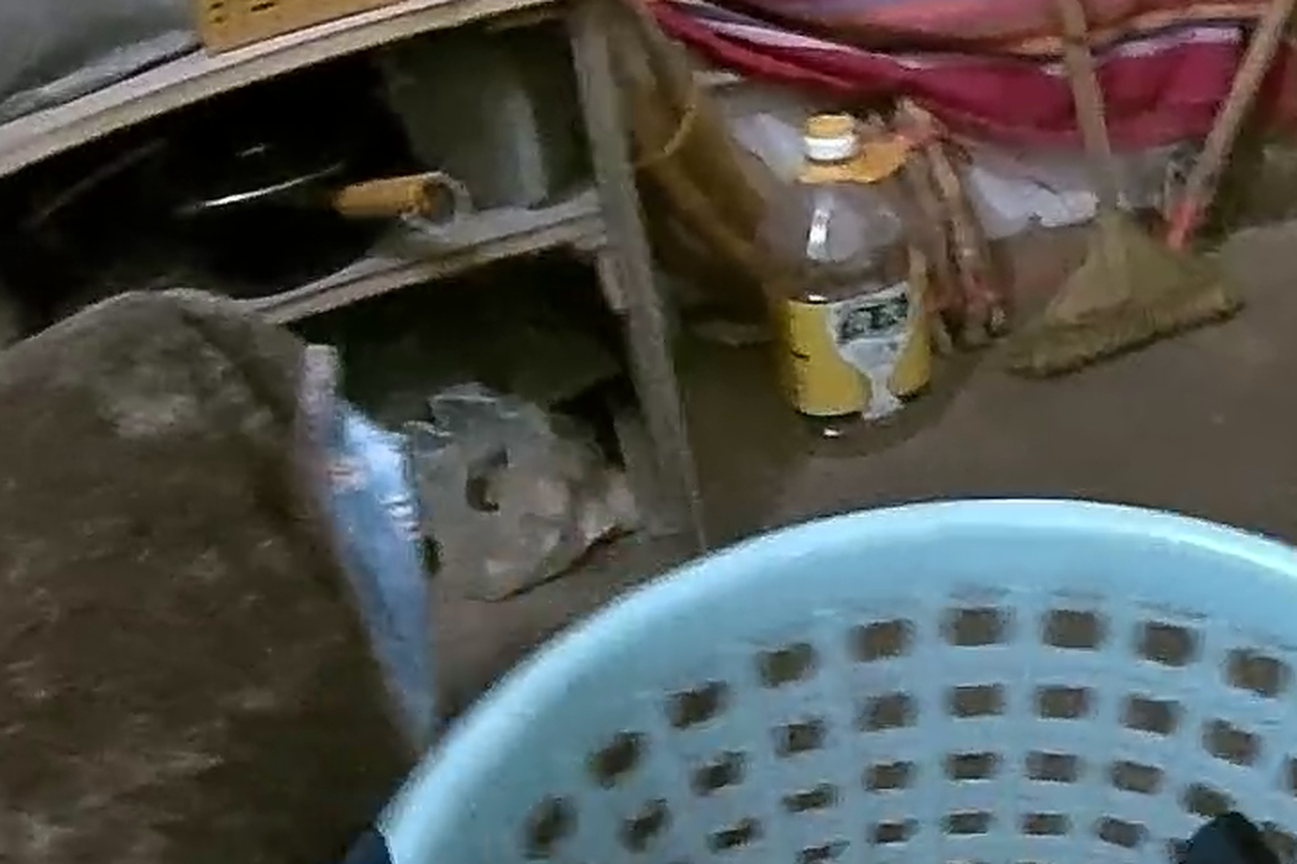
After a vertical flip (top swapped with bottom), which half of the image would the oil bottle at pixel 852,283 be in, right or left?
A: left
B: right
Answer: B
To put the oil bottle at pixel 852,283 dead centre, is aiming the camera a bit more to the right the correct fix?
A: no
B: yes
Answer: B
